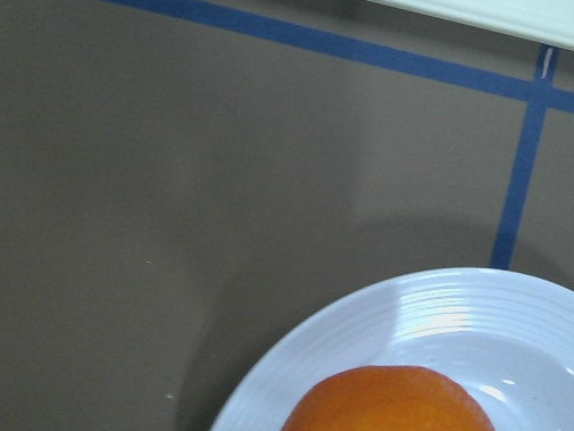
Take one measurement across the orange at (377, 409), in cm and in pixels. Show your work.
Real span ≈ 5.8 cm
Edge pixels: (293, 409), (482, 409)
Span in the image = 482 − 293 = 189 px
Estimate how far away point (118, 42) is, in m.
0.235
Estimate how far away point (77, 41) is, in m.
0.233
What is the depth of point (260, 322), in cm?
24.4
